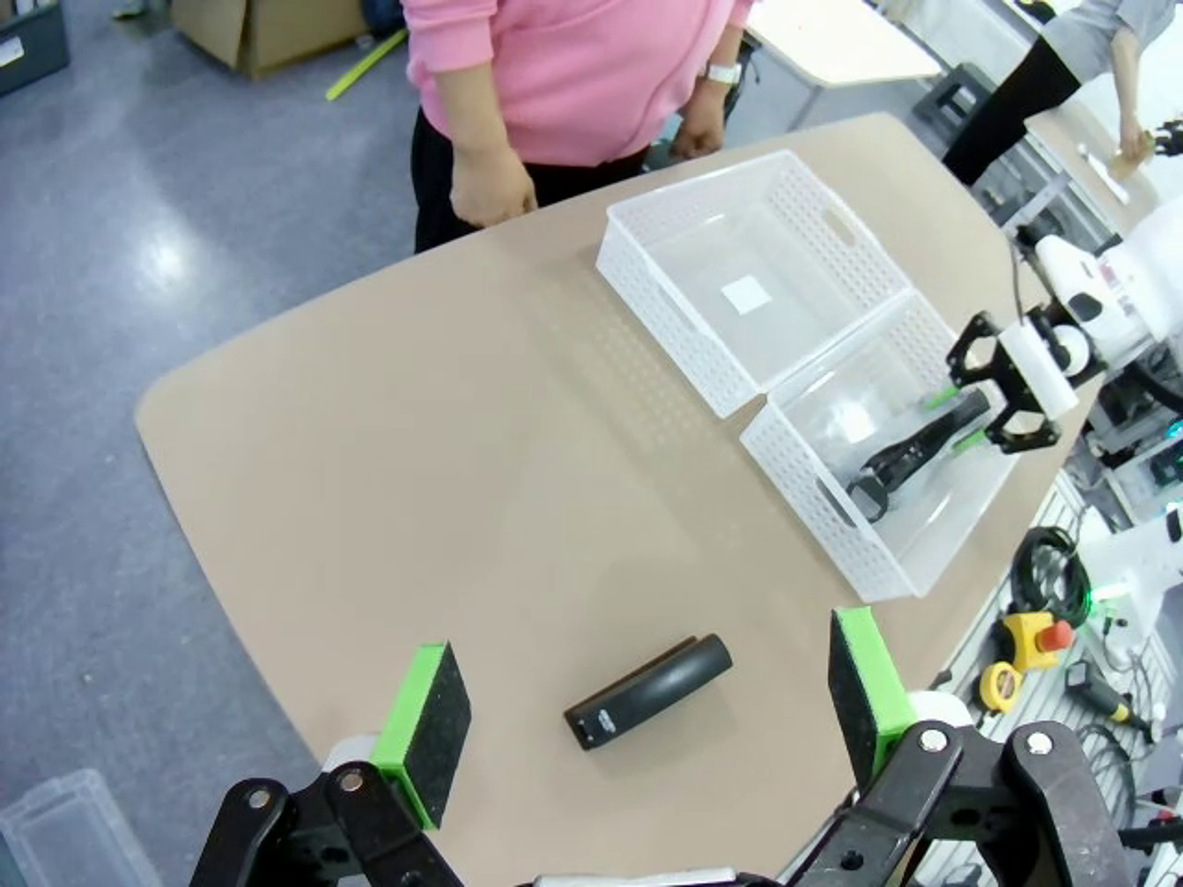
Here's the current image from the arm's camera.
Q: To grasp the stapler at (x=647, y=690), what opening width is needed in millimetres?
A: 34
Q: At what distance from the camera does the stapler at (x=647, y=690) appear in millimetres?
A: 437
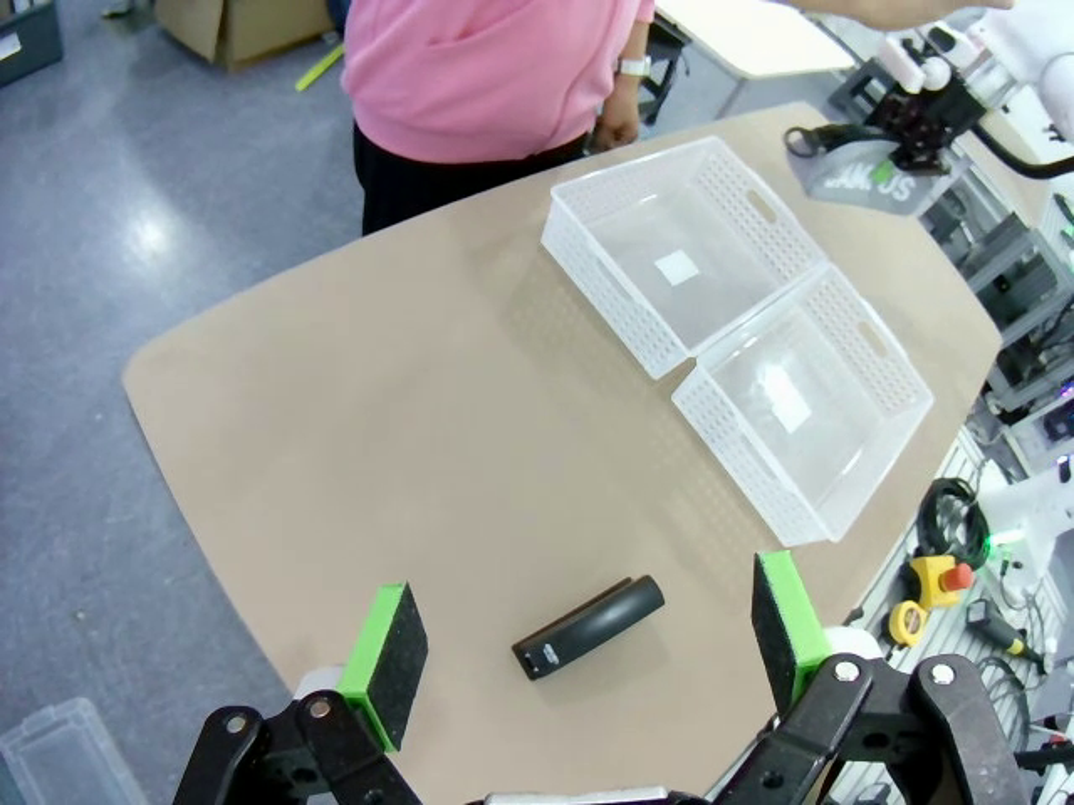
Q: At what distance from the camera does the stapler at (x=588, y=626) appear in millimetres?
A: 438
